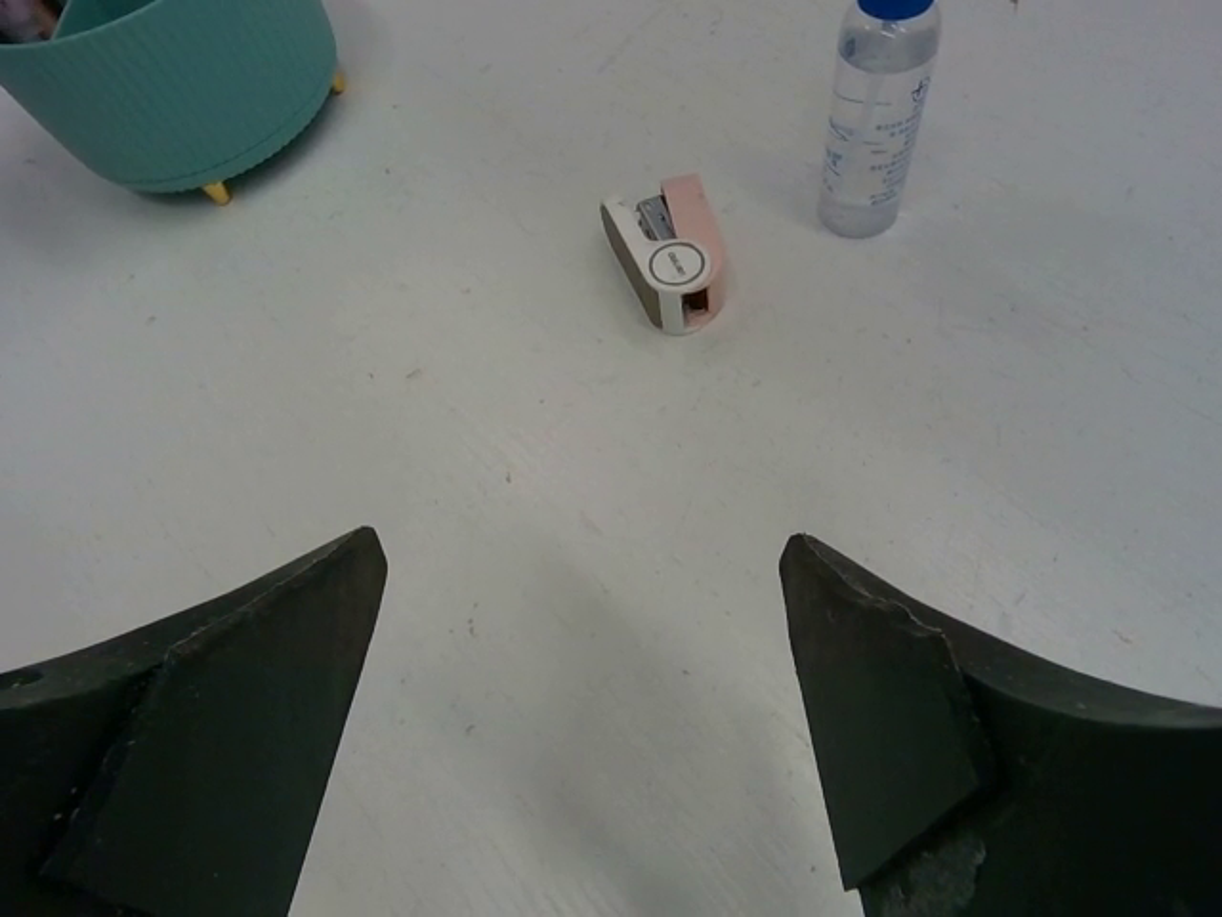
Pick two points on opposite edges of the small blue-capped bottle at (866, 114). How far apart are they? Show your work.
True size ≈ 3.1 cm
Opposite edges: (830, 110), (919, 122)
Apparent size = √((919 − 830)² + (122 − 110)²) = 90 px
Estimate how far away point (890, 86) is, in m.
0.24
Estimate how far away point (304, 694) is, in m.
0.11
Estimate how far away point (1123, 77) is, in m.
0.32
